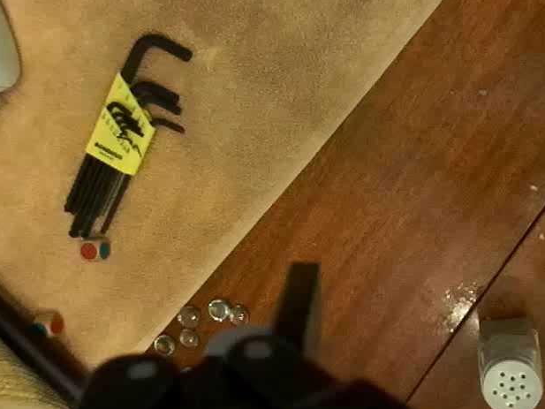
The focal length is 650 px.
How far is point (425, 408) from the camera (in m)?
0.559
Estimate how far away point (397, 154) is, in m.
0.537
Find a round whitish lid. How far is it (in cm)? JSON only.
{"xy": [510, 386], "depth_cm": 44.0}
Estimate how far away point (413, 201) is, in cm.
54.0
